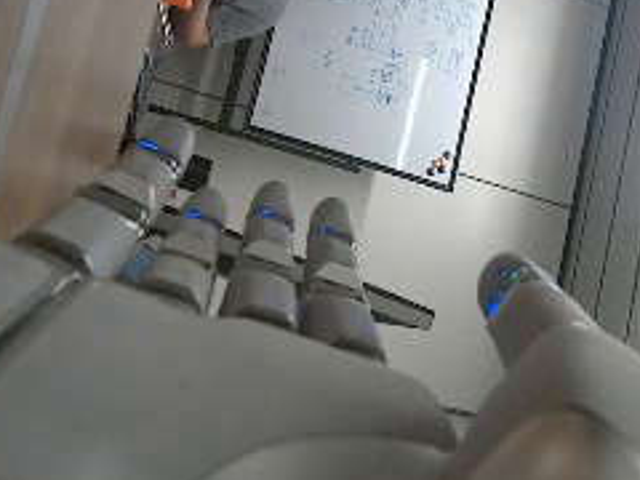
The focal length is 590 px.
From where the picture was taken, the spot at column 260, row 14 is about 1.7 m away.
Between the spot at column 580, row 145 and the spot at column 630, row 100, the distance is 0.3 m.
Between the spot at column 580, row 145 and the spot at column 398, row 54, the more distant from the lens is the spot at column 580, row 145.
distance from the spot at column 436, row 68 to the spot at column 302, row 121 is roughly 0.5 m
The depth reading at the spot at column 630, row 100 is 2.3 m.
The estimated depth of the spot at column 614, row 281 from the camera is 2.2 m.
